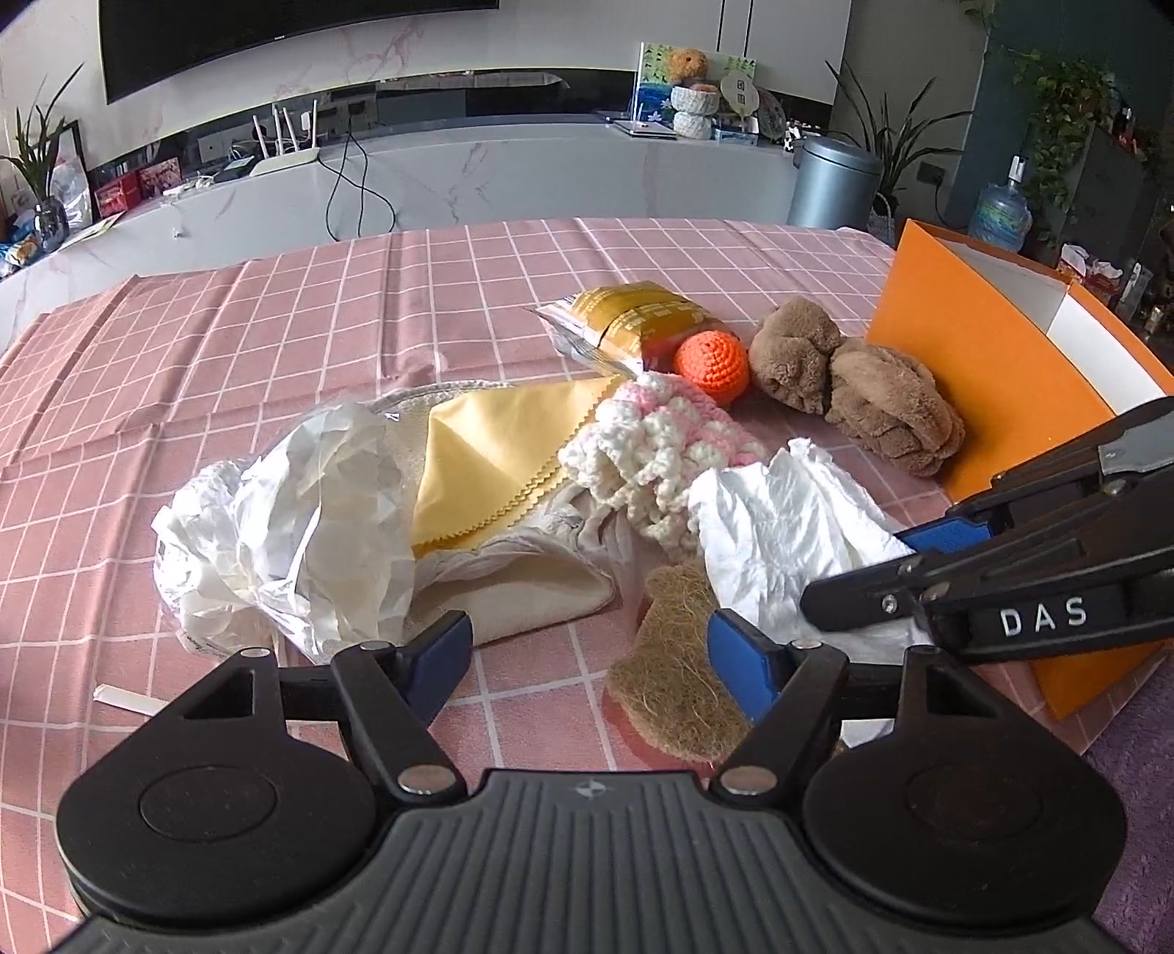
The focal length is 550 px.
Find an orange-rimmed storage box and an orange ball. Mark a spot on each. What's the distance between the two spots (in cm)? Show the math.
Orange-rimmed storage box: at (1033, 362), depth ≈ 20.2 cm
Orange ball: at (711, 359), depth ≈ 27.9 cm
Difference across the image ≈ 15.8 cm
Depth difference = 27.9 − 20.2 = 7.7 cm
Total distance = √(difference across the image² + depth difference²) = √(15.8² + 7.7²) = 17.6 cm
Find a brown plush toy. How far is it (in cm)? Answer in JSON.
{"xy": [874, 392], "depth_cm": 23.5}
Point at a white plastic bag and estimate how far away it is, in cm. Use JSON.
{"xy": [299, 538], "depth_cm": 13.4}
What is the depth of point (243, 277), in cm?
42.5
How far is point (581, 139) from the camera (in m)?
1.268
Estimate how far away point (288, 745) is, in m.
0.061
